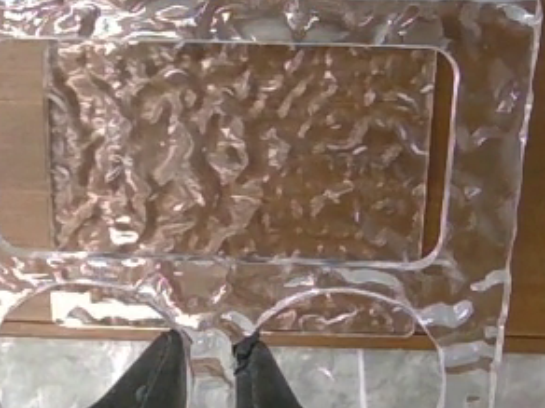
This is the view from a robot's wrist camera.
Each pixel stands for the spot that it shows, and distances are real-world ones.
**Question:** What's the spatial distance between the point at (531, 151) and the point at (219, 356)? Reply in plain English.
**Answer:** In the real scene, the point at (531, 151) and the point at (219, 356) are separated by 11 centimeters, point to point.

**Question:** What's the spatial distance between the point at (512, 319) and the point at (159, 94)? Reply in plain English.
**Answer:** In the real scene, the point at (512, 319) and the point at (159, 94) are separated by 13 centimeters, point to point.

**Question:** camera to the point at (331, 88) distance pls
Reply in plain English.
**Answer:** From the lens, the point at (331, 88) is about 14 centimeters away.

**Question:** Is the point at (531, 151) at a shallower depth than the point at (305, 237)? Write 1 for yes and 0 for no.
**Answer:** 0

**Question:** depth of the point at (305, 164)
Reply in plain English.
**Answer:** Seen from the camera, the point at (305, 164) lies at a depth of 14 centimeters.

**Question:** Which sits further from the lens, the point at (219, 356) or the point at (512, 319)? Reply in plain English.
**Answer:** Between the point at (219, 356) and the point at (512, 319), the one that lies farther from the camera is the point at (512, 319).

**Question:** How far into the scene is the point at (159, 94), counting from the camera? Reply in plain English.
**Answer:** The point at (159, 94) sits 14 centimeters from the camera.

